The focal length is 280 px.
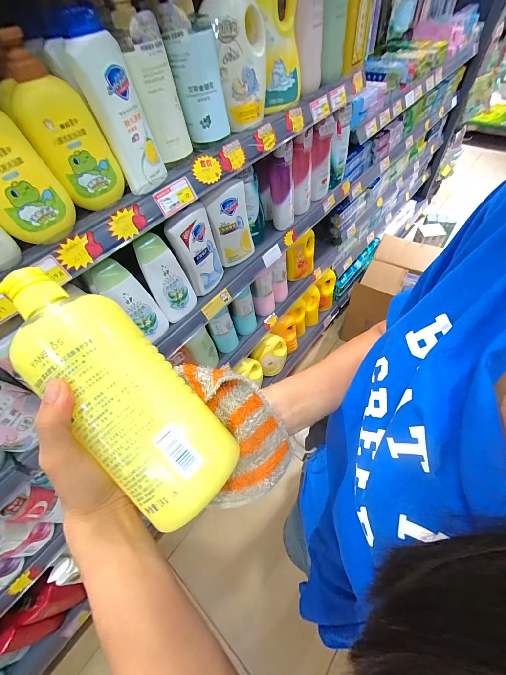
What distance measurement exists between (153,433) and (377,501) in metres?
0.173

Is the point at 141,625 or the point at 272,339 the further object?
the point at 272,339

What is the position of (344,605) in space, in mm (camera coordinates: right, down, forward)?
(108, 310, 335)

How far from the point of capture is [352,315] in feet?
4.446

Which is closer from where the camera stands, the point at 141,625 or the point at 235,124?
the point at 141,625

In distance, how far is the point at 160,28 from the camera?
1.303 feet

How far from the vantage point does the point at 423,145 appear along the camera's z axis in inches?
54.22

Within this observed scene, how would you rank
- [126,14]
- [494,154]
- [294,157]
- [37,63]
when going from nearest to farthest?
1. [37,63]
2. [126,14]
3. [294,157]
4. [494,154]

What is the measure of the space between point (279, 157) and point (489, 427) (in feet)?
2.367

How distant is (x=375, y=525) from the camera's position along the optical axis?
202 millimetres

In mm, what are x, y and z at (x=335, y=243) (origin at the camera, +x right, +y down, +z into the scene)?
(383, -433, 1241)

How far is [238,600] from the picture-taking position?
1.004 meters

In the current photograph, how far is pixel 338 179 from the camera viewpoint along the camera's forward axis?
0.906 meters

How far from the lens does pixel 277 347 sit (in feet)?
3.827

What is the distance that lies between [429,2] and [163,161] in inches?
56.75

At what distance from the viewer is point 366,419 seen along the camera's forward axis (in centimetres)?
25.2

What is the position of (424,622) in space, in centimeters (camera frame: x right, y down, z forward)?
(8.6, 14.3, 14.4)

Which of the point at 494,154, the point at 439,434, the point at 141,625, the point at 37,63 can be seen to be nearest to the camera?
the point at 439,434

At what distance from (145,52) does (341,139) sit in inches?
24.81

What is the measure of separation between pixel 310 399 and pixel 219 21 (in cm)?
60.3

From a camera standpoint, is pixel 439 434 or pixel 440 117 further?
pixel 440 117

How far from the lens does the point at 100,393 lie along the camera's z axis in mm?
202

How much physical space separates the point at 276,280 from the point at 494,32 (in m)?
1.562
